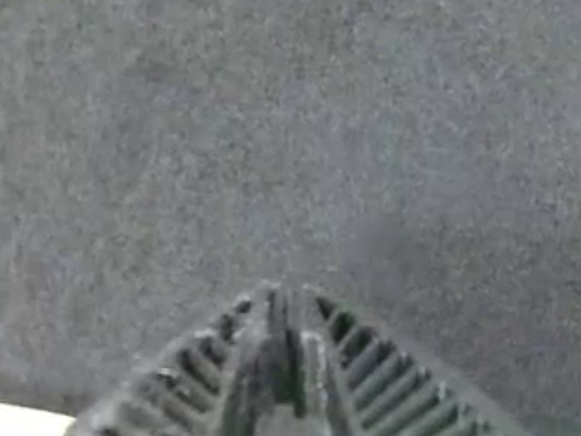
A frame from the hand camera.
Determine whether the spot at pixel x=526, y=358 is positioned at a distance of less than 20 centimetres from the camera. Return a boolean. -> True
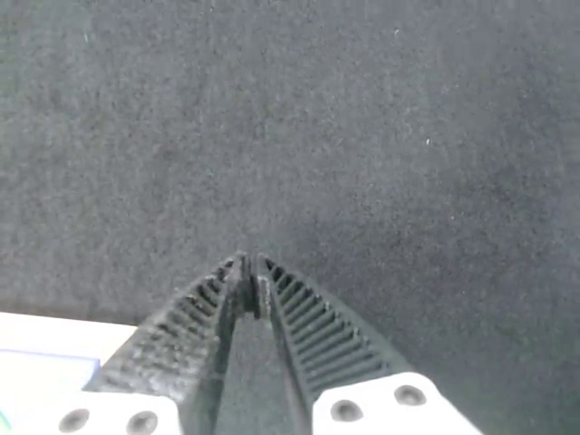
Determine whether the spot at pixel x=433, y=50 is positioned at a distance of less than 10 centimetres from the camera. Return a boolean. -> False
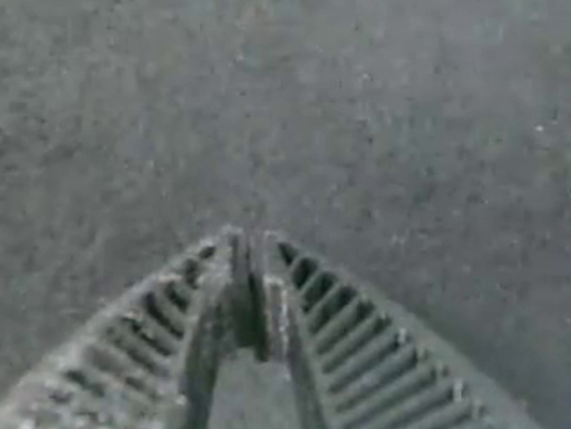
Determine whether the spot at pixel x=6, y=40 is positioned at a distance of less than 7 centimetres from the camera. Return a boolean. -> False
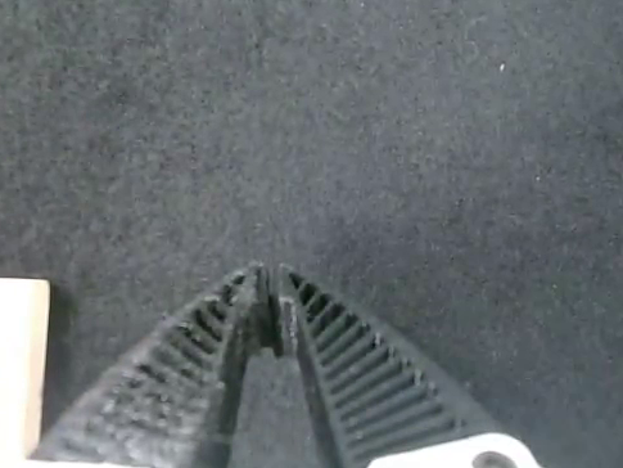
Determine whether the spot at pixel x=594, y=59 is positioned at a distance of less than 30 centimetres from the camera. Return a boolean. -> True
